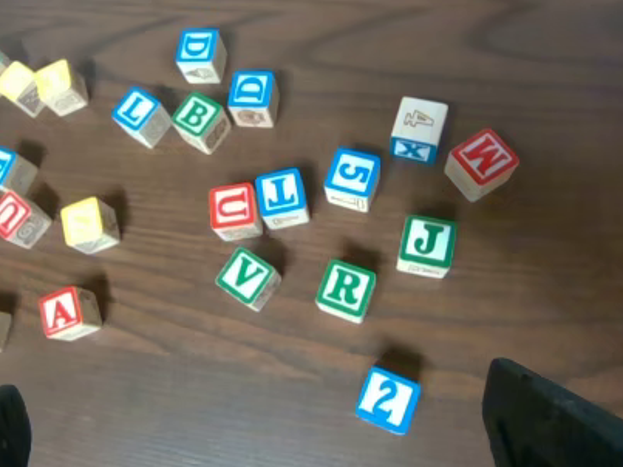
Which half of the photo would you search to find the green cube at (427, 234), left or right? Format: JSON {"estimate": "right"}
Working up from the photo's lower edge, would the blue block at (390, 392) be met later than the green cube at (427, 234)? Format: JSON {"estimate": "no"}
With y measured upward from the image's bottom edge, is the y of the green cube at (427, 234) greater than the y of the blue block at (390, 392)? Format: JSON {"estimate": "yes"}
